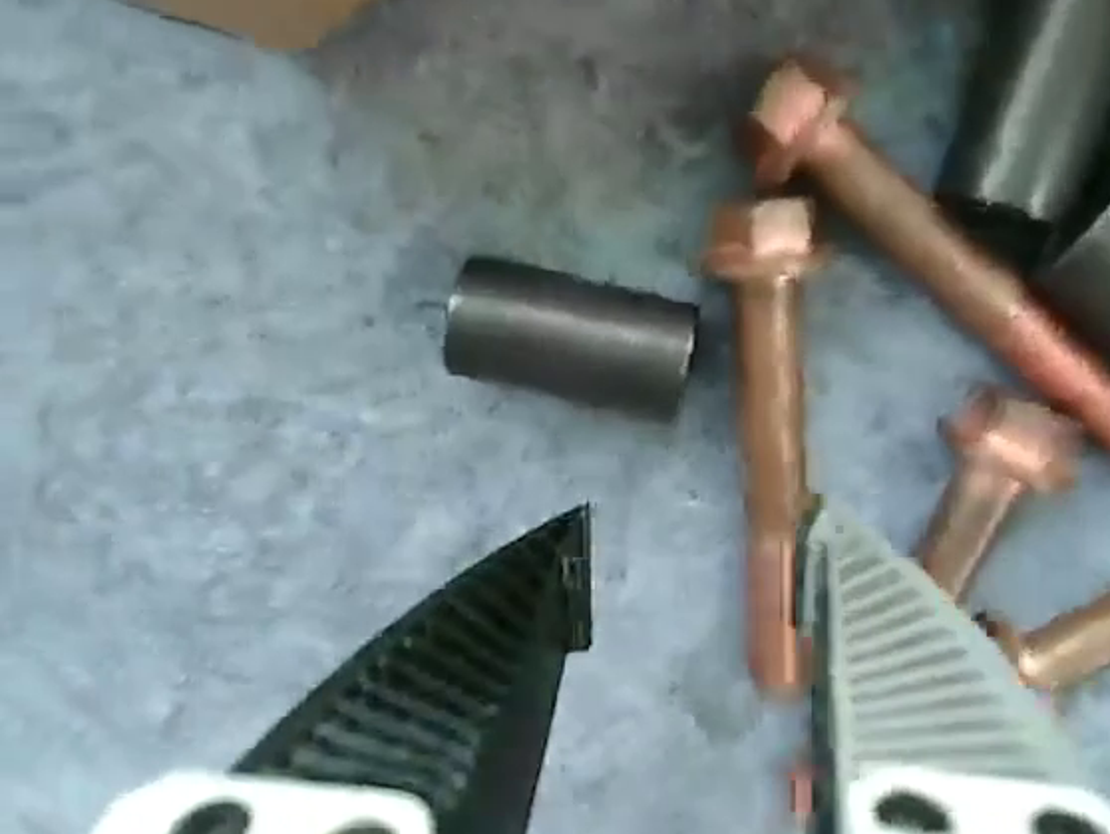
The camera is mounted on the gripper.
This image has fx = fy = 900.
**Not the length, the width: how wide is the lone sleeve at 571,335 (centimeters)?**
Approximately 1.6 cm

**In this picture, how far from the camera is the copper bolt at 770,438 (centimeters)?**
Approximately 12.5 cm

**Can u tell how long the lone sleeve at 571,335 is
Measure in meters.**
Approximately 0.033 m

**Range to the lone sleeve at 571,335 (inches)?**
Approximately 4.6 in

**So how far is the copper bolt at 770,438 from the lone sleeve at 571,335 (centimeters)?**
Approximately 3.1 cm

